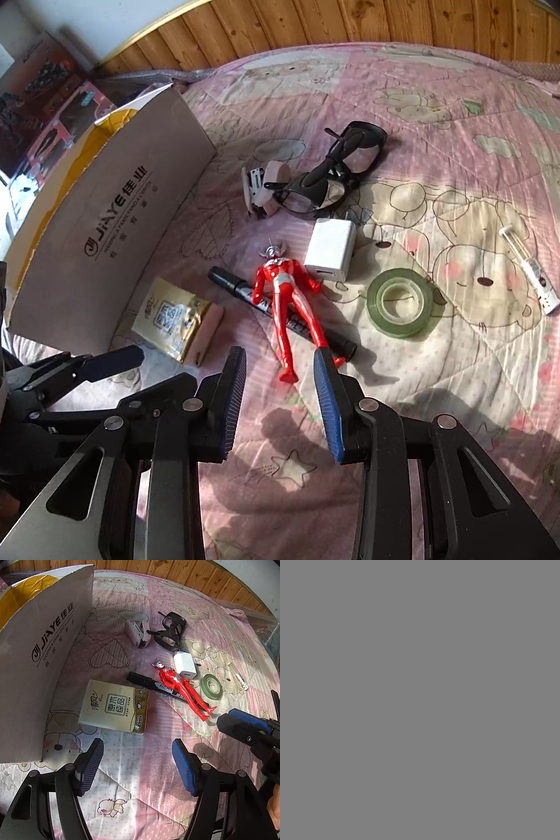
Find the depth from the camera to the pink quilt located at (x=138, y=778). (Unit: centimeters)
About 14 centimetres
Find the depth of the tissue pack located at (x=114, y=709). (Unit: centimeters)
About 14 centimetres
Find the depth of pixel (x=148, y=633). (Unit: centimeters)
About 21 centimetres
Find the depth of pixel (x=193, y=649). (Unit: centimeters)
About 25 centimetres
